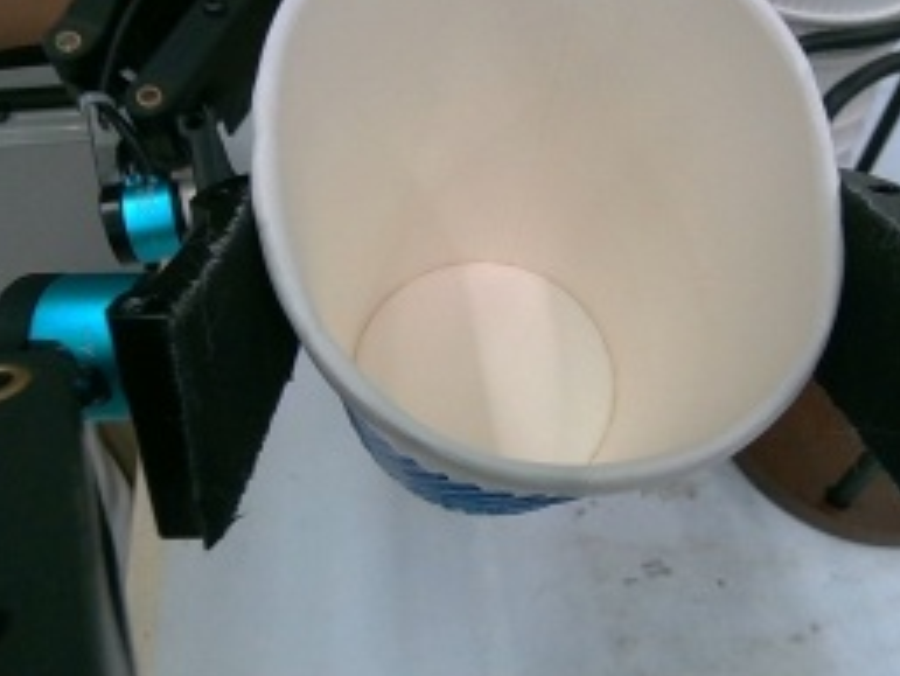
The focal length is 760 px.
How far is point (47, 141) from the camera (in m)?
1.446
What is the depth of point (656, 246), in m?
0.133
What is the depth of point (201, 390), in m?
0.075
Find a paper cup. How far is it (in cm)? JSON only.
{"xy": [548, 183], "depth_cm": 15.0}
